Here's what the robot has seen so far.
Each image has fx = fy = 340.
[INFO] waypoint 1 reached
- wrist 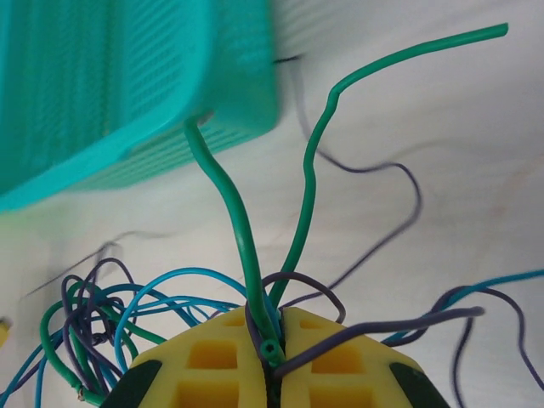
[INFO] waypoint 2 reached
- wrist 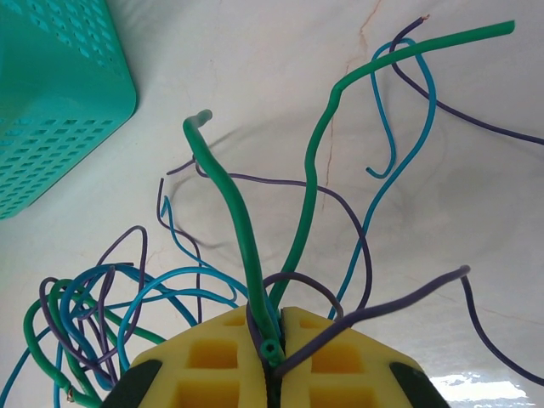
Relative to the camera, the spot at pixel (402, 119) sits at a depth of 5.8 in.
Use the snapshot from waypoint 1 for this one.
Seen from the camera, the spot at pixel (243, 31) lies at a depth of 7.7 in.
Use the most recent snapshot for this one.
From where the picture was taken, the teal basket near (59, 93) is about 6.8 in away.
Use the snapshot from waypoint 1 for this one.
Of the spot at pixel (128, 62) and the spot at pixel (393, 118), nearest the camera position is the spot at pixel (393, 118).
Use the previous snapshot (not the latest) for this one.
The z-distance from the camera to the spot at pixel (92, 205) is 15.4 in.
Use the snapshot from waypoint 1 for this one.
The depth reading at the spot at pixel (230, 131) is 8.2 in.
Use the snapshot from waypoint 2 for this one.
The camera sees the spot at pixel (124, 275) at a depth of 9.7 in.
